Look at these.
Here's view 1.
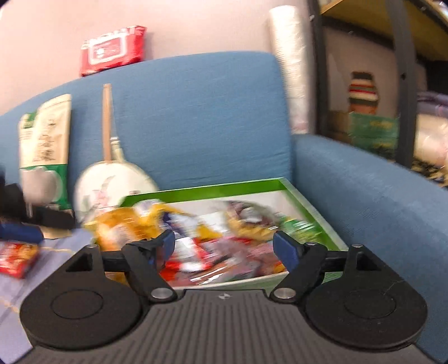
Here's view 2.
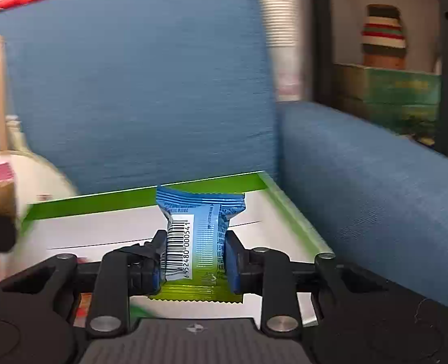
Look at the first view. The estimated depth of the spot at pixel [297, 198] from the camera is 27.4 cm.
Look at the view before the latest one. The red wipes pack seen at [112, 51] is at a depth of 34.6 cm.
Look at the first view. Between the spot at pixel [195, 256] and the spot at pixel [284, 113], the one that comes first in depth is the spot at pixel [195, 256].
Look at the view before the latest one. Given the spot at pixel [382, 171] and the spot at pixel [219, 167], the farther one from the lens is the spot at pixel [219, 167].
